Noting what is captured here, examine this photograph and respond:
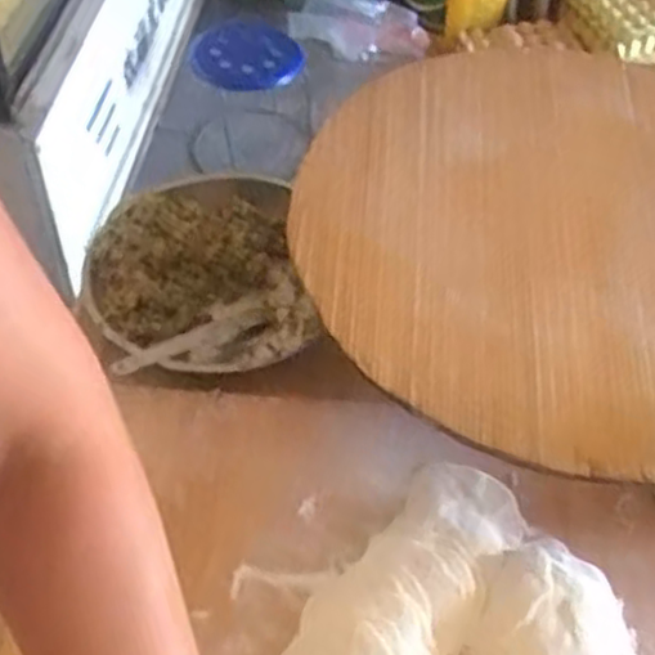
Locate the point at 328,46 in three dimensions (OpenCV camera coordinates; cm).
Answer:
(0.3, -70.6, 223.4)

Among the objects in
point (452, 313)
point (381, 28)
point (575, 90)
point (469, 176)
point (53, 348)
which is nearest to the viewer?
point (53, 348)

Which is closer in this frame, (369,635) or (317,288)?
(369,635)

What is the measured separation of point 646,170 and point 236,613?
0.47 metres

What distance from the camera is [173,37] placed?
1957 millimetres

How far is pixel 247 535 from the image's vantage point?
2.104 ft

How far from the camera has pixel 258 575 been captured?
0.62 m

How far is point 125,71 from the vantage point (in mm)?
1759

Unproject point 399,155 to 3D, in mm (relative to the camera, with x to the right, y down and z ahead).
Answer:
(58, -140, 722)

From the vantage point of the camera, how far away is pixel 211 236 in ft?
2.66

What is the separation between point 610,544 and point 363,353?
220mm

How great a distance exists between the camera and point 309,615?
601mm

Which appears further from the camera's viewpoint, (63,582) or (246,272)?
(246,272)

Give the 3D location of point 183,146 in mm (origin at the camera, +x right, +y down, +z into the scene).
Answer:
(-324, -412, 2050)

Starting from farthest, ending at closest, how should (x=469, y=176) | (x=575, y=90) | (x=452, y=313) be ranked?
(x=575, y=90) > (x=469, y=176) > (x=452, y=313)

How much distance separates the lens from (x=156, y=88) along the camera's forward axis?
192.7 cm

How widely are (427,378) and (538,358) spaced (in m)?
0.08

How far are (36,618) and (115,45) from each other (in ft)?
5.05

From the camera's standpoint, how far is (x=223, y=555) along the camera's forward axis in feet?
2.08

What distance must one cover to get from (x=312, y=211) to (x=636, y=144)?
0.30m

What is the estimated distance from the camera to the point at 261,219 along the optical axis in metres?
0.83

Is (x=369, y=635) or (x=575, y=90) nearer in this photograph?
(x=369, y=635)

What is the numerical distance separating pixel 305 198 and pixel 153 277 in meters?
0.16
